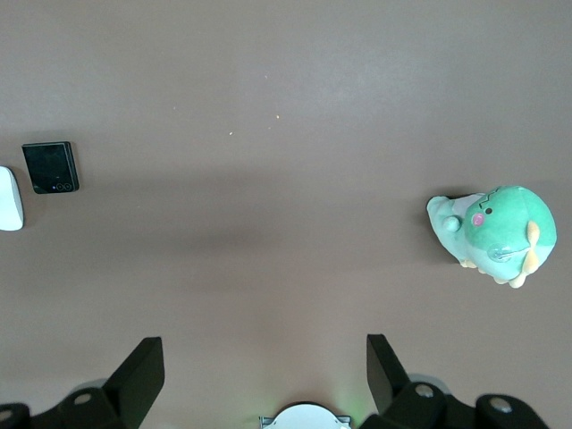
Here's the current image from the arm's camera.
Starting above the plush toy, does the gripper need to move left in the image to reach the phone?
Yes.
If things can only be pushed leftward in the camera's view, which of the plush toy or the mouse should be pushed to widen the gap between them?
The mouse.
Is a right pan the correct fix for the mouse being off-centre?
No.
